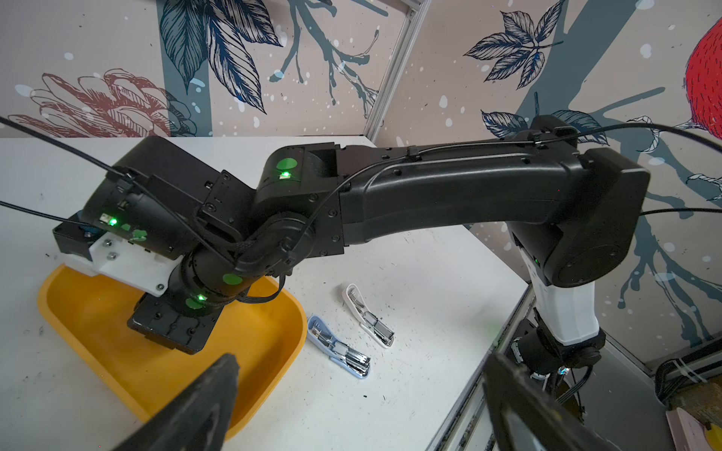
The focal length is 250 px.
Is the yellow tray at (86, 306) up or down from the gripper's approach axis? down
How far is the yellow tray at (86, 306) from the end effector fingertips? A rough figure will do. approx. 37cm
